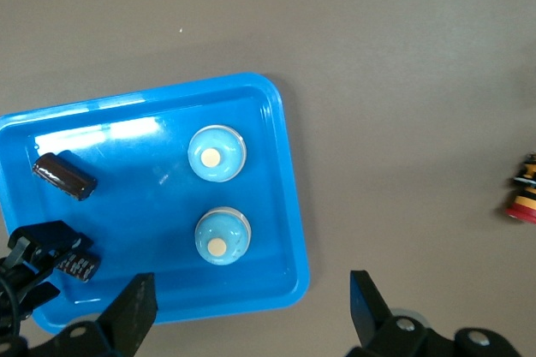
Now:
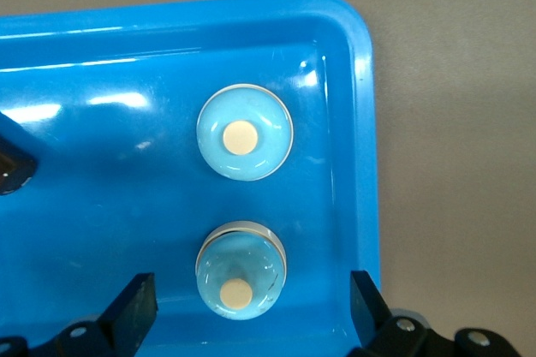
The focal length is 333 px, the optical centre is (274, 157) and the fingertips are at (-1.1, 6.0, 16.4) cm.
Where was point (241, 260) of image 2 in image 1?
[219, 228]
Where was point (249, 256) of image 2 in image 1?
[224, 225]
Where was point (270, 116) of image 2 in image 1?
[227, 144]
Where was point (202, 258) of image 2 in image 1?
[197, 229]
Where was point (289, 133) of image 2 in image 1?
[241, 151]
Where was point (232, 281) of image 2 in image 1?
[214, 239]
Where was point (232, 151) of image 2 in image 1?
[207, 165]
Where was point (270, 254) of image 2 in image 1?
[237, 224]
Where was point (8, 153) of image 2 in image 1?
[82, 176]
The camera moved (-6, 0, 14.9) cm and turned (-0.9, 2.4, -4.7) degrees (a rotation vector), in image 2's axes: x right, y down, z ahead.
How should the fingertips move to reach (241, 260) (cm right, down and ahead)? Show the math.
Same point in image 1: (219, 228)
Lens distortion: small
Without the rotation = (219, 228) rotated by (0.9, -2.4, 4.7) degrees = (199, 218)
Parallax in x = 199 - 241 = -42 px
Pixels from centre = 199 - 274 = -75 px
Depth = (focal length * move right - pixels from centre * move ahead) / parallax = (333 * (-6) - (-75) * 14.9) / (-42) = (-1998 - (-1117.5)) / (-42) = -880.5 / (-42) = 21.0 cm
Right of the camera = (x - centre x) * depth / focal length = (241 - 274) * 21.0 / 333 = -2.1 cm
Down from the camera = (y - centre y) * depth / focal length = (260 - 157) * 21.0 / 333 = 6.5 cm
From the fingertips = (right, down, depth) - fingertips = (-2.1, 6.5, 21.0) - (-1.1, 6.0, 16.4) = (-1.0, 0.5, 4.6) cm
Is that point where the fingertips would close? no
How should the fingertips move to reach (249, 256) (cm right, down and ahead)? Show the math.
Same point in image 1: (224, 225)
Lens distortion: small
Without the rotation = (224, 225) rotated by (0.9, -2.4, 4.7) degrees = (205, 215)
Parallax in x = 205 - 249 = -44 px
Pixels from centre = 205 - 274 = -69 px
Depth = (focal length * move right - pixels from centre * move ahead) / parallax = (333 * (-6) - (-69) * 14.9) / (-44) = (-1998 - (-1028.1)) / (-44) = -969.9 / (-44) = 22.0 cm
Right of the camera = (x - centre x) * depth / focal length = (249 - 274) * 22.0 / 333 = -1.7 cm
Down from the camera = (y - centre y) * depth / focal length = (256 - 157) * 22.0 / 333 = 6.5 cm
From the fingertips = (right, down, depth) - fingertips = (-1.7, 6.5, 22.0) - (-1.1, 6.0, 16.4) = (-0.6, 0.5, 5.6) cm
Is that point where the fingertips would close? no
